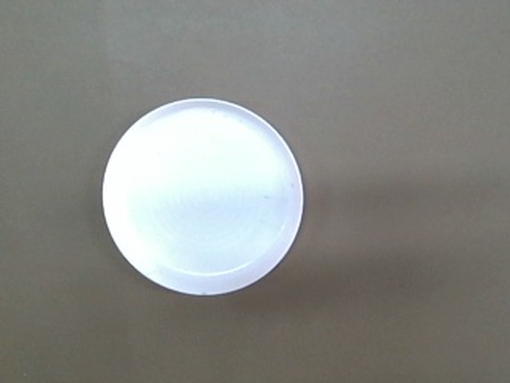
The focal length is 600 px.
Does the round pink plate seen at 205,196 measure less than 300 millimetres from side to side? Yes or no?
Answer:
Yes.
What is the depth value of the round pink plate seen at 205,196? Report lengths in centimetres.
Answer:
56 centimetres.
